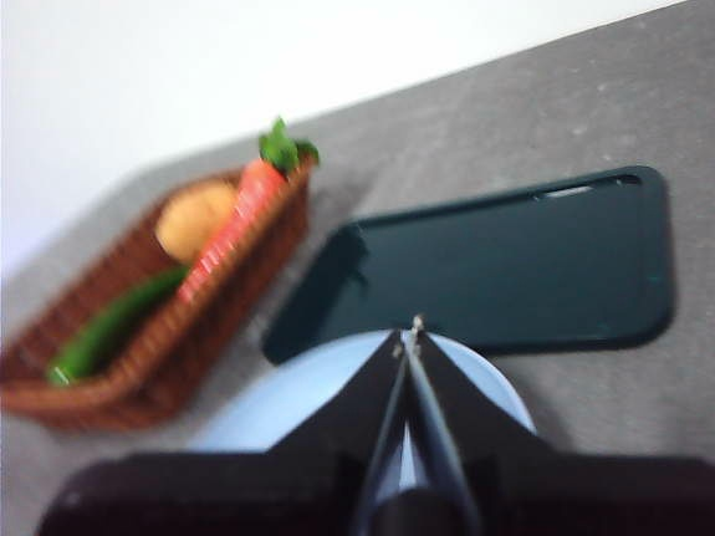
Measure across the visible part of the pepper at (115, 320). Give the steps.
Actual size: about 3.0 cm
Edge pixels: (103, 308), (130, 336)
Size in pixels = sqrt((130 - 103)^2 + (336 - 308)^2) = 39 px
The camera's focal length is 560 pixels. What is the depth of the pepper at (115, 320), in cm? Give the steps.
Depth = focal length * actual size / size in pixels = 560 * 3.0 / 39 = 43.1 cm
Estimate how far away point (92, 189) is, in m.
1.10
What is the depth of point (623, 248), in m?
0.33
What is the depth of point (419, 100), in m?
0.74
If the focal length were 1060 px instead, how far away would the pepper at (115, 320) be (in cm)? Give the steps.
Depth = focal length * actual size / size in pixels = 1060 * 3.0 / 39 = 81.5 cm
